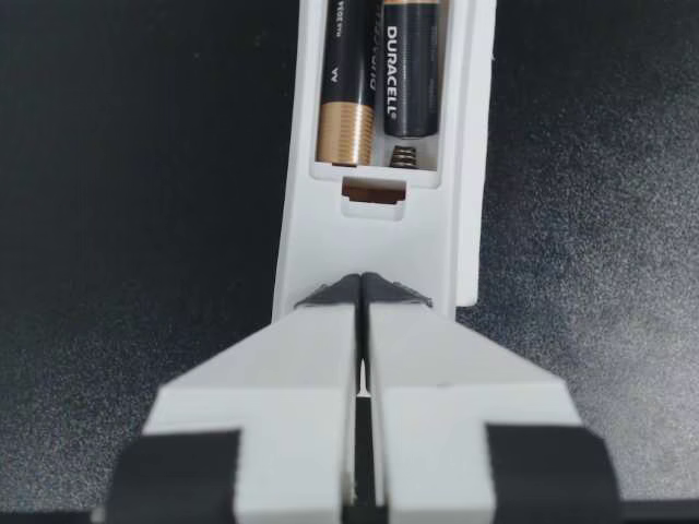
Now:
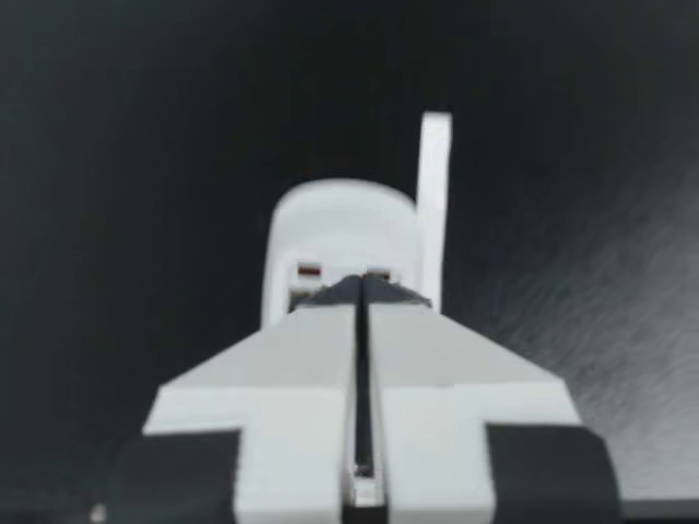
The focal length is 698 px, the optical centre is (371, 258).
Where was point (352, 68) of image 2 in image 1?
out of view
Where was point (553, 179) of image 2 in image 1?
out of view
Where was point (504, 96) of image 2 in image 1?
out of view
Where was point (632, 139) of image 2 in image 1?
out of view
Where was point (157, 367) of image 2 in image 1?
[183, 67]
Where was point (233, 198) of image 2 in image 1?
out of view
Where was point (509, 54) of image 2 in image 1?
out of view
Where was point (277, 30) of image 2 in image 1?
out of view
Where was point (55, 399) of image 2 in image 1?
[73, 101]
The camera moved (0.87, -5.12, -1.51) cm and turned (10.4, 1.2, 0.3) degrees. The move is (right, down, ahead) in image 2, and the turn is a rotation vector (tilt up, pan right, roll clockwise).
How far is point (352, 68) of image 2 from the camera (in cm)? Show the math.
Match in image 1: out of view, so can't triangulate
Depth by eye ~ 23.8 cm
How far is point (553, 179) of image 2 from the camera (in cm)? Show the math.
Match in image 1: out of view, so can't triangulate
Depth by eye ~ 23.2 cm
